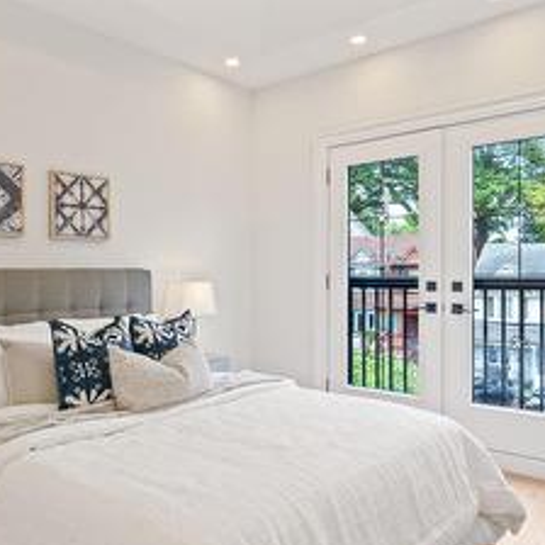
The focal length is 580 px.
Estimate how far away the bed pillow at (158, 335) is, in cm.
273.6
